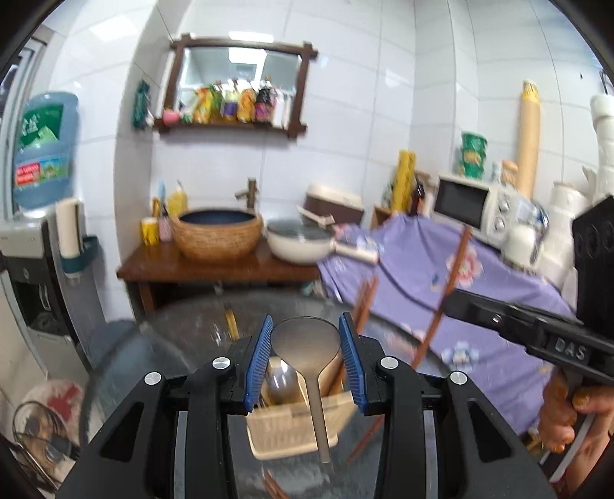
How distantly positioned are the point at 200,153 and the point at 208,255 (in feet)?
1.89

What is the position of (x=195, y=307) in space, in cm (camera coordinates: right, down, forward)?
(-29.7, 13.2, 57.3)

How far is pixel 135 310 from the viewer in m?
0.81

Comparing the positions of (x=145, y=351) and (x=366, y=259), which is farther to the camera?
(x=366, y=259)

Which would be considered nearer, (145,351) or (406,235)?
(145,351)

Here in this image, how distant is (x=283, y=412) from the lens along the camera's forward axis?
197 mm

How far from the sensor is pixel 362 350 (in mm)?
87

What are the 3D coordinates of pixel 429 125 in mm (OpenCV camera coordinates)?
(728, -785, 1095)

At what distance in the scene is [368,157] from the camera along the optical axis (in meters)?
1.27

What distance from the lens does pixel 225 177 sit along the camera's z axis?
1.09 metres

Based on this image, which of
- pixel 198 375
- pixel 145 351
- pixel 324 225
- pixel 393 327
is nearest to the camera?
pixel 198 375

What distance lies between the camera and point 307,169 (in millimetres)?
1197

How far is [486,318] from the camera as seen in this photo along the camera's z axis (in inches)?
4.26

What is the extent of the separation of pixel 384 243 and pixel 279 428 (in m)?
0.94

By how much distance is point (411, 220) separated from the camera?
1084 mm

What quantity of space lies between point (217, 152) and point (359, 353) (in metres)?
1.19

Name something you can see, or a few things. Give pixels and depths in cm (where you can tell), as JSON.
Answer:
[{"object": "water dispenser", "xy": [35, 269]}, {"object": "purple flowered cloth", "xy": [480, 276], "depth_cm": 68.6}, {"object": "white pan", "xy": [299, 242], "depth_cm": 84.6}, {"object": "glass table", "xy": [161, 346]}, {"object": "wooden side table", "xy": [215, 269], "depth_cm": 79.9}, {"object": "woven basin", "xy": [217, 234], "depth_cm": 76.4}]

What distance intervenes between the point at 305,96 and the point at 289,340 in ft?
4.20
